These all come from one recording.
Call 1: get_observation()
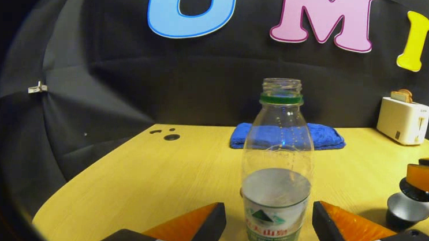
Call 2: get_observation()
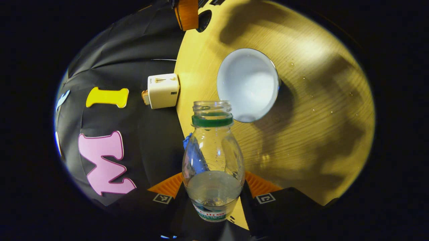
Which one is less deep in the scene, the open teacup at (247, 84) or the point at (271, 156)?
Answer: the open teacup at (247, 84)
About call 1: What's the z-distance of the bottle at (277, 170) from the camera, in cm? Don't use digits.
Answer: twelve centimetres
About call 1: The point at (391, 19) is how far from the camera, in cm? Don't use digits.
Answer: thirty-three centimetres
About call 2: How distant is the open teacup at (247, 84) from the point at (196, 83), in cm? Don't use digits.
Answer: twenty-four centimetres
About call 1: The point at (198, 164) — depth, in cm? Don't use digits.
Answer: forty-two centimetres
